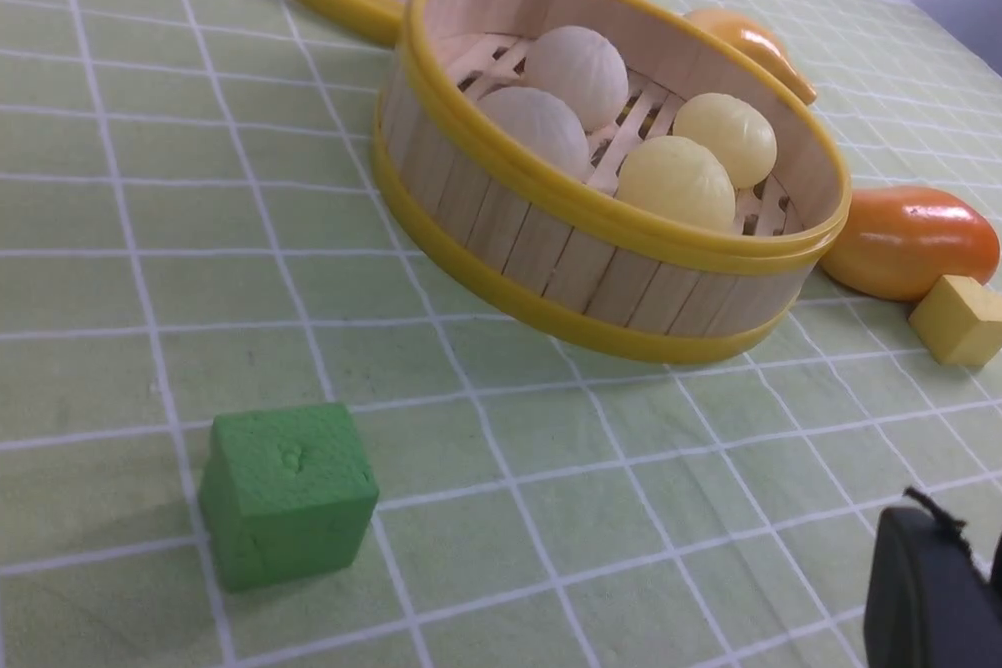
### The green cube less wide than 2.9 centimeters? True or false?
false

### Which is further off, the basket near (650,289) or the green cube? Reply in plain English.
The basket sits farther back.

